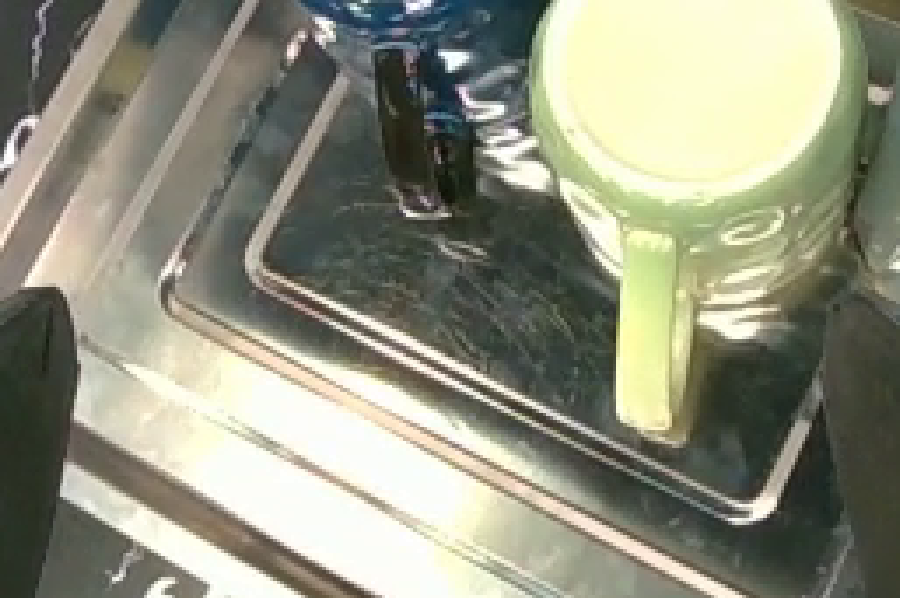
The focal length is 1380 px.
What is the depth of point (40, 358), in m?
0.136
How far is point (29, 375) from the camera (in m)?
0.134
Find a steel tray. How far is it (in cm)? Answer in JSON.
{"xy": [344, 410], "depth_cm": 41.5}
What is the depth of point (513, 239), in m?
0.419
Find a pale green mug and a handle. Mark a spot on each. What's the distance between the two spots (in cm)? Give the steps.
Pale green mug: pixel (702, 61), depth ≈ 32.8 cm
Handle: pixel (653, 292), depth ≈ 33.6 cm
Difference in the image plane ≈ 5.7 cm
Depth difference = 33.6 − 32.8 = 0.8 cm
Straight-line distance = √(difference in the image plane² + depth difference²) = √(5.7² + 0.8²) = 5.8 cm
